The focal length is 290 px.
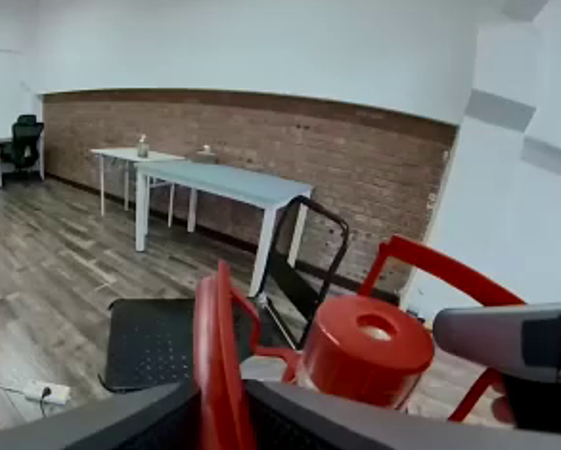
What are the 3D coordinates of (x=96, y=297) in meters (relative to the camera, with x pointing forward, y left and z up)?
(1.510, 1.127, -0.455)

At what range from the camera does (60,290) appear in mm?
1457

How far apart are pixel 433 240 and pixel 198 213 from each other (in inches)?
82.40

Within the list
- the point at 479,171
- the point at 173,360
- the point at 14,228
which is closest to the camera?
the point at 173,360

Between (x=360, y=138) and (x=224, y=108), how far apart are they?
121.6 cm

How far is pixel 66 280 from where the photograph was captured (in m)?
1.566

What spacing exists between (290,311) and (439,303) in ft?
3.435

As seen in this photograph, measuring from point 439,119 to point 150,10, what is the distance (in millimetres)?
2859

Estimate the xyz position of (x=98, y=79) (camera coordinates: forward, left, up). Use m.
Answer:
(2.867, 2.136, 1.846)

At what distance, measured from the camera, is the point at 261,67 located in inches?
86.28

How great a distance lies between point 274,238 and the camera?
1520 millimetres

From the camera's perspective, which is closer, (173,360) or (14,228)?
(173,360)

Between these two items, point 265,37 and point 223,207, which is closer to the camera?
point 265,37

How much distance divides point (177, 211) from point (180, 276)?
113.4cm

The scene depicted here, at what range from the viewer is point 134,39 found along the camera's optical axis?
8.373ft

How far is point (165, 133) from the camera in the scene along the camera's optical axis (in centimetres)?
278.3

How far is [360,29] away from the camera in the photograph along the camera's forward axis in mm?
1880

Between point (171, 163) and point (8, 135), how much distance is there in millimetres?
3746

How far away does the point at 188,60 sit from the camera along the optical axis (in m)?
2.398

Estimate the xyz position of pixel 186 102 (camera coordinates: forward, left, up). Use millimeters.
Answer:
(2619, 884, 1229)

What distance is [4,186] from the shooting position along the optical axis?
302.7cm

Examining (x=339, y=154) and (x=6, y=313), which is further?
(x=339, y=154)

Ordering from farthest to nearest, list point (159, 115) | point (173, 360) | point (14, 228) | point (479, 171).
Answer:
1. point (159, 115)
2. point (14, 228)
3. point (479, 171)
4. point (173, 360)
